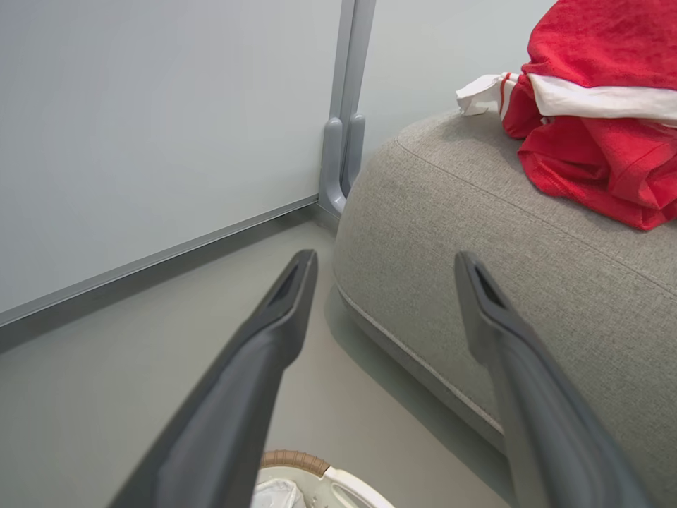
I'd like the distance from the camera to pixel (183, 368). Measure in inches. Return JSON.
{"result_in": 19.3}
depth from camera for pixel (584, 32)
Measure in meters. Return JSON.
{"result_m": 0.273}
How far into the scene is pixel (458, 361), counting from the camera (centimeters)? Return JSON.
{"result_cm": 35.7}
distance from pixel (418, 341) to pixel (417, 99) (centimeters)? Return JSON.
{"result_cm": 61.5}
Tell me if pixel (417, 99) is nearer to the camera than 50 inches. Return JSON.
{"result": true}
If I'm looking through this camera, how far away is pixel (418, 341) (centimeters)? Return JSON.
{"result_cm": 39.0}
